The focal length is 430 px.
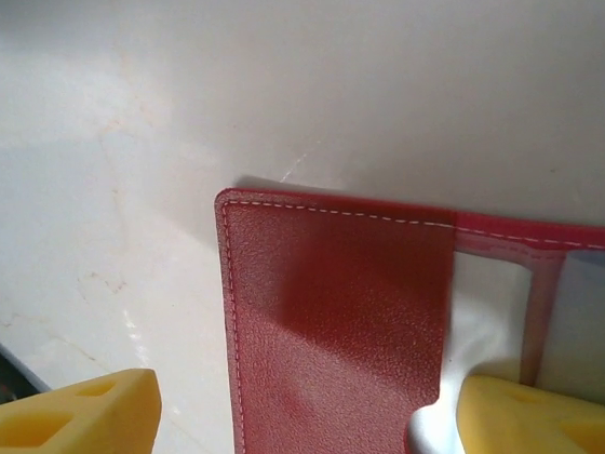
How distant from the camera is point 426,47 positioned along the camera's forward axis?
0.240 ft

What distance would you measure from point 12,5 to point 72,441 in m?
0.14

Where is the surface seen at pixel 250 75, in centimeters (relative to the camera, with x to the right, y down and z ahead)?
(-1.2, -3.3, 9.4)

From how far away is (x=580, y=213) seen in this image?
69 millimetres

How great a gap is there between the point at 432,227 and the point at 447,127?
0.062 feet

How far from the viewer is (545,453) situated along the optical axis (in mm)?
61

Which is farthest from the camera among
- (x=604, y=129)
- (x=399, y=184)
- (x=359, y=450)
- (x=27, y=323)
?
(x=27, y=323)

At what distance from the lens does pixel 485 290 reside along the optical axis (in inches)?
3.13

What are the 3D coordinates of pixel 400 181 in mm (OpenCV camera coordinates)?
(19, -9, 83)

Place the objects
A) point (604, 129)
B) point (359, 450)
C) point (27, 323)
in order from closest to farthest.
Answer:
point (604, 129)
point (359, 450)
point (27, 323)

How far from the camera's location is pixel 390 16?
75 mm

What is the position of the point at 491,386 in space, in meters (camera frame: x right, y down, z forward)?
(0.037, 0.031, 0.081)

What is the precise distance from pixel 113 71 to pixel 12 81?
57mm

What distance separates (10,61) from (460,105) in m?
0.15

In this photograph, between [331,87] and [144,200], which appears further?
[144,200]

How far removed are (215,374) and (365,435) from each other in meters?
0.06

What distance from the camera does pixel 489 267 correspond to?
7.8cm

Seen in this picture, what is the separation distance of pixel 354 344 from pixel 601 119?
0.07m

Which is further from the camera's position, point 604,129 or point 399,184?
point 399,184

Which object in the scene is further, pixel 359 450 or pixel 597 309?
pixel 359 450

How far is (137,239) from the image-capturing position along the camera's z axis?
5.43 inches

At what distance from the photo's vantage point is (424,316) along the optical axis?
0.09 m

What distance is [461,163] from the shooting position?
0.250 feet
